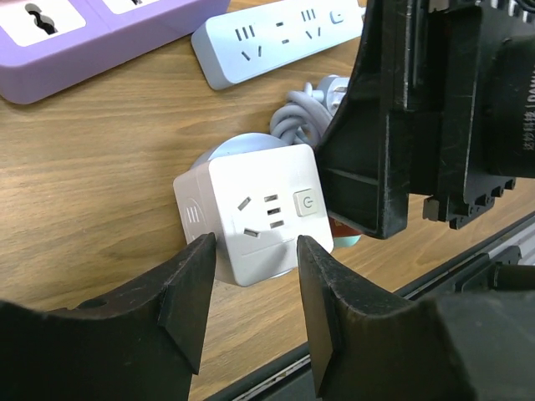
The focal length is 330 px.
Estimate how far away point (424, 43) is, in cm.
11.5
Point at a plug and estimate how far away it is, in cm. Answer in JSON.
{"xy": [259, 198], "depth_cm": 14.7}
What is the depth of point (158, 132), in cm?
21.5
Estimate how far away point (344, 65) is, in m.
0.328
